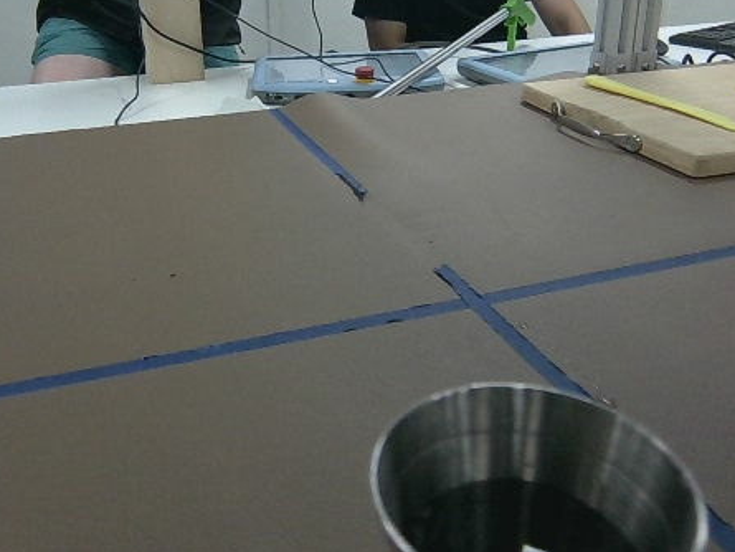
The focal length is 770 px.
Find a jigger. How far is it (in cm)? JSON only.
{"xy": [539, 476], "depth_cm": 18.2}
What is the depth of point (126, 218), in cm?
51.0
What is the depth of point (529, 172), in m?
0.570
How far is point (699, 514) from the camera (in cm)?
14.2
